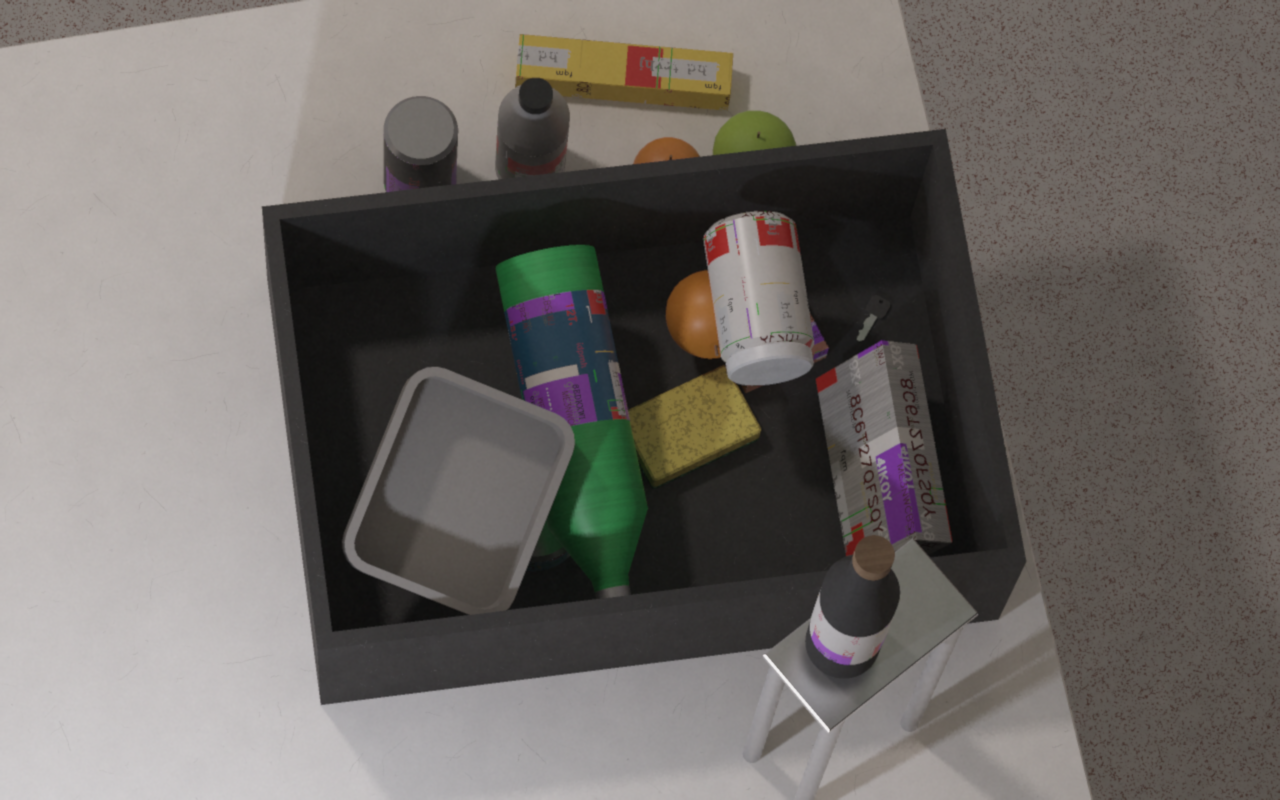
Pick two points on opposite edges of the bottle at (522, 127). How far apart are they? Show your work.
Actual span ≈ 6.3 cm
Edges: (497, 126), (568, 131)
Span in the image = √((568 - 497)² + (131 - 126)²) = 71 px
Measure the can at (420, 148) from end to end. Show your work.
Actual span ≈ 8.1 cm
Edges: (420, 96), (420, 187)
Span in the image = 187 - 96 = 91 px
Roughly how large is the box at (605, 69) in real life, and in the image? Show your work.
Actual span ≈ 19.6 cm
Edges: (517, 62), (731, 81)
Span in the image = √((731 - 517)² + (81 - 62)²) = 215 px
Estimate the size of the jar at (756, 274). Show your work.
Actual span ≈ 14.9 cm
Edges: (747, 213), (772, 383)
Span in the image = √((772 - 747)² + (383 - 213)²) = 172 px
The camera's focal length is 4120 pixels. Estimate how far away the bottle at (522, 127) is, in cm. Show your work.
Distance from the camera = focal length × actual span / span in the image = 4120 × 6.3 / 71 = 365.6 cm
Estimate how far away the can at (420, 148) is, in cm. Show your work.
Distance from the camera = focal length × actual span / span in the image = 4120 × 8.1 / 91 = 366.7 cm
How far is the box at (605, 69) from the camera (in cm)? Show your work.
Distance from the camera = focal length × actual span / span in the image = 4120 × 19.6 / 215 = 375.6 cm
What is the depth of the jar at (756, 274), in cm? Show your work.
Distance from the camera = focal length × actual span / span in the image = 4120 × 14.9 / 172 = 356.9 cm
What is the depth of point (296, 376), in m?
3.494
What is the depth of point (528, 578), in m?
3.619
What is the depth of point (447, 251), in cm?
366.9
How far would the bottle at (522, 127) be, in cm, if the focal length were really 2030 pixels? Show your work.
Distance from the camera = focal length × actual span / span in the image = 2030 × 6.3 / 71 = 180.1 cm
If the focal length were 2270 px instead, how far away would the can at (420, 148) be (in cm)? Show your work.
Distance from the camera = focal length × actual span / span in the image = 2270 × 8.1 / 91 = 202.1 cm
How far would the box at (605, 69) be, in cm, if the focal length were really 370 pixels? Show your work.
Distance from the camera = focal length × actual span / span in the image = 370 × 19.6 / 215 = 33.7 cm
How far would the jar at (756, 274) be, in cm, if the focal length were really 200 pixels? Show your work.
Distance from the camera = focal length × actual span / span in the image = 200 × 14.9 / 172 = 17.3 cm
